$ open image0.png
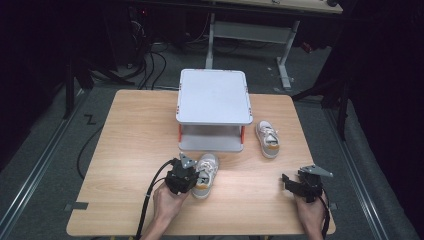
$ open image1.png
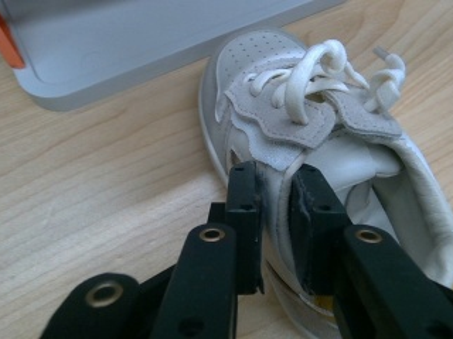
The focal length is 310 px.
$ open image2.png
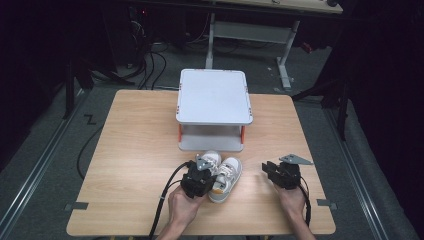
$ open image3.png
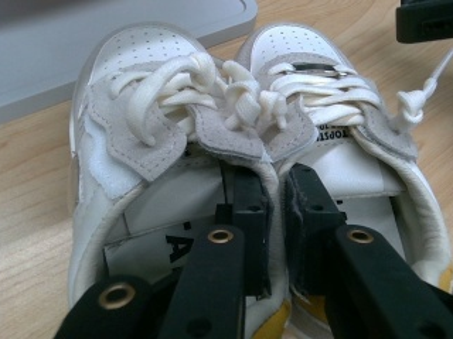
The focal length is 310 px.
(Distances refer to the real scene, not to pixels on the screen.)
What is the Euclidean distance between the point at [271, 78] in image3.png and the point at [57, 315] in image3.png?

Approx. 5.6 in

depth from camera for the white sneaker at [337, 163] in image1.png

Approx. 3.8 in

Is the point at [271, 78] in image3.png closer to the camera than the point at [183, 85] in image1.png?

Yep

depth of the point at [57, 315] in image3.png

Approx. 5.7 in

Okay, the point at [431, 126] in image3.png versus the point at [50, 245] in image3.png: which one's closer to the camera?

The point at [50, 245] in image3.png

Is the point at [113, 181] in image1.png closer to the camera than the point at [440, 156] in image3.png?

Yep

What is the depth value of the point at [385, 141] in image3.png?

Approx. 3.7 in

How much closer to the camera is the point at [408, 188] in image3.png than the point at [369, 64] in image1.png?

4.1 in

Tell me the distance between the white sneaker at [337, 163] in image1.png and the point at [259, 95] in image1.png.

Approx. 1.5 in

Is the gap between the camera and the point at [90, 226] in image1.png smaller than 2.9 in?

Nope

